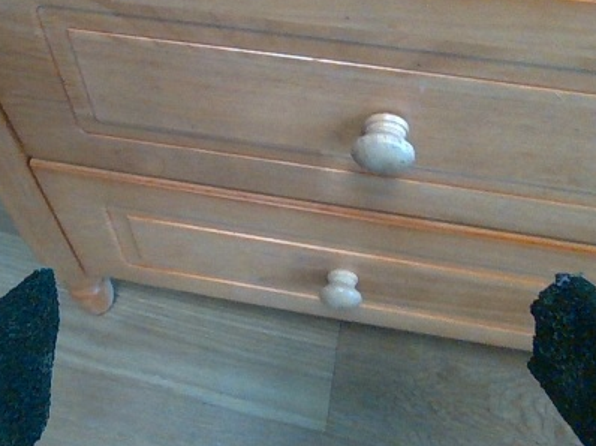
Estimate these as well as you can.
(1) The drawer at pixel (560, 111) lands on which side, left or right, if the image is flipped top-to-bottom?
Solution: right
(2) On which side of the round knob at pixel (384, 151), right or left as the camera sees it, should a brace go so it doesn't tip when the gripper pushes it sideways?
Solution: right
